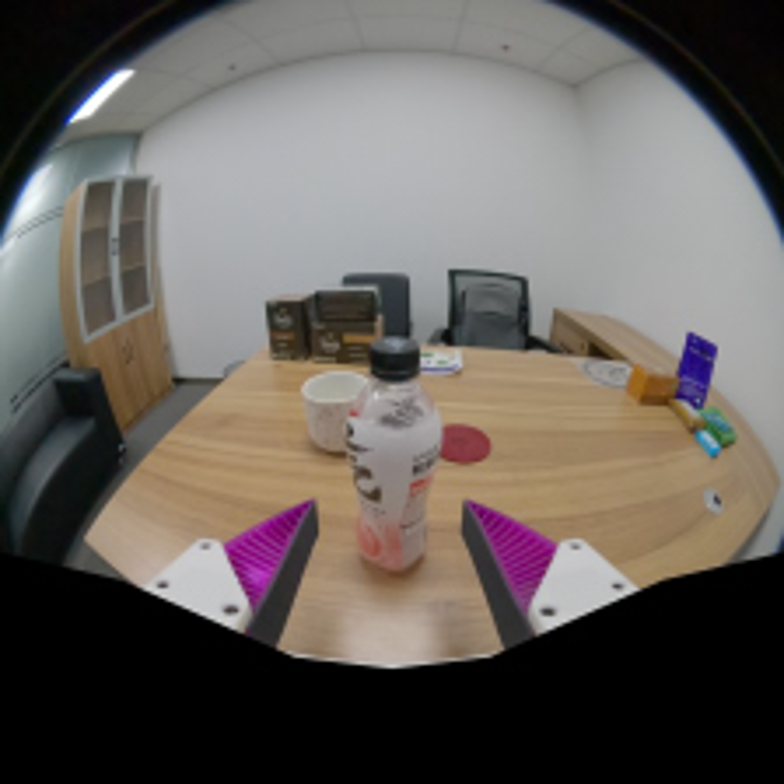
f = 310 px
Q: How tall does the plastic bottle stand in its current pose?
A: Its top is 210 millimetres up.
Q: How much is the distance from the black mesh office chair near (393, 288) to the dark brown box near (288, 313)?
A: I'd say 1003 millimetres.
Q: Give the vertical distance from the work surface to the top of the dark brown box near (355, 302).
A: Its top is 161 millimetres up.
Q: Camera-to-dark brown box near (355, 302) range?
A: Around 622 millimetres.
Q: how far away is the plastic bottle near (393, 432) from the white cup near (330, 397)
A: Estimated: 278 millimetres.
